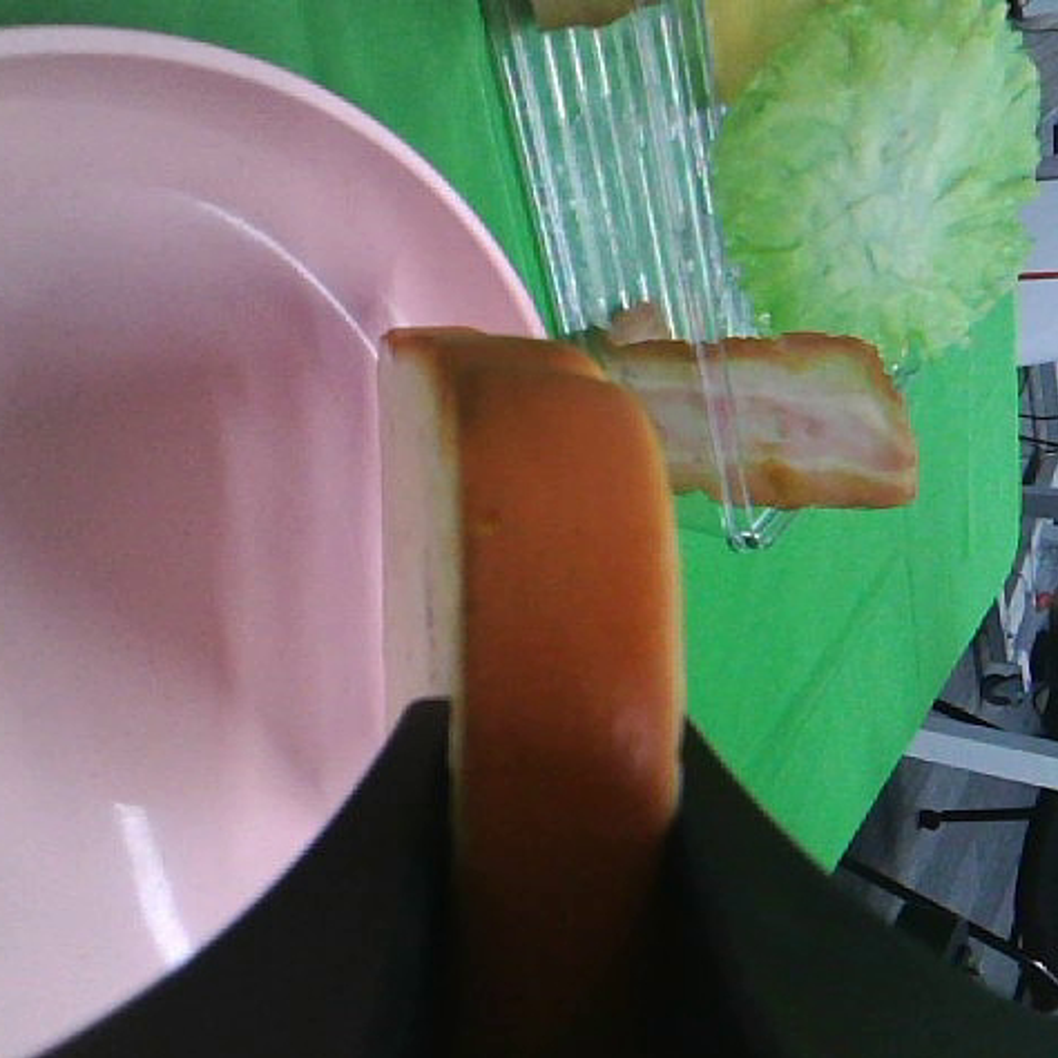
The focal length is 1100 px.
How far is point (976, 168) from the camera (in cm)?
35.0
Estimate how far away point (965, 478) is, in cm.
58.9
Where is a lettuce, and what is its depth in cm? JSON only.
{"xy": [876, 155], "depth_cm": 33.7}
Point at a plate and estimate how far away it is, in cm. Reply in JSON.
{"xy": [126, 255], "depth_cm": 18.1}
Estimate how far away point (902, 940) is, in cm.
7.3
